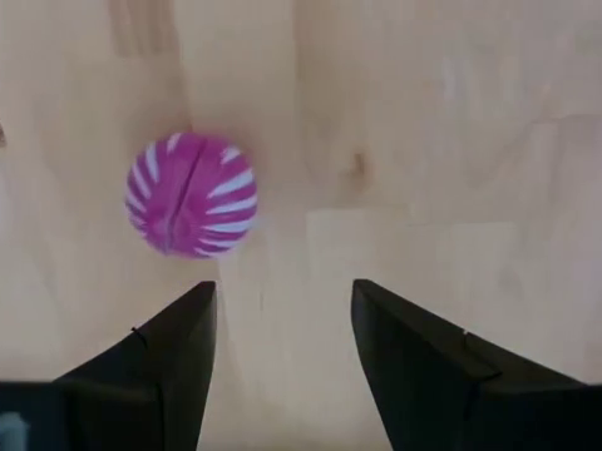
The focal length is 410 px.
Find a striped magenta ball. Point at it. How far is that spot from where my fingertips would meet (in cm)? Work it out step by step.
Where the fingertips would meet: pixel (282, 297), depth ≈ 10.9 cm
Striped magenta ball: pixel (191, 193), depth ≈ 15.4 cm
Ahead = object depth − fingertip depth = 15.4 − 10.9 = 4.5 cm
Right of the fingertips ≈ -3.0 cm
Down from the fingertips ≈ -3.1 cm
Total distance = √(ahead² + right² + down²) = √(4.5² + (-3.0)² + (-3.1)²) = 6.2 cm
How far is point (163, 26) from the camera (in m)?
0.166
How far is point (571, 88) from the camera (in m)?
0.160
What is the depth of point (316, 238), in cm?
20.4
